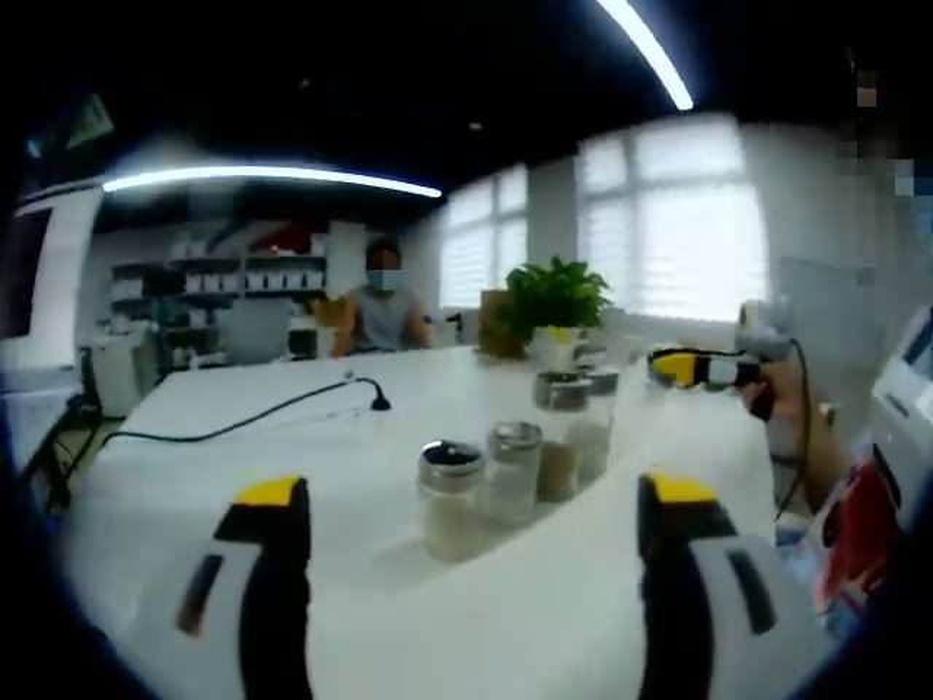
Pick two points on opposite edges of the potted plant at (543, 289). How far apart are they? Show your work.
True size ≈ 29.9 cm
Edges: (524, 265), (579, 333)
Size in pixels = sqrt((579 - 524)^2 + (333 - 265)^2) = 87 px
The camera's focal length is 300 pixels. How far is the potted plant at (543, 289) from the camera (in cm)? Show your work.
Distance from the camera = focal length * true size / size in pixels = 300 * 29.9 / 87 = 103.1 cm
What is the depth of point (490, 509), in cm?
22.4
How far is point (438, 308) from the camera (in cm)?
460.3
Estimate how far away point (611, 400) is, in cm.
30.2
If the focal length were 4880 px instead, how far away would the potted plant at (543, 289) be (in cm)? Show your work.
Distance from the camera = focal length * true size / size in pixels = 4880 * 29.9 / 87 = 1677.1 cm
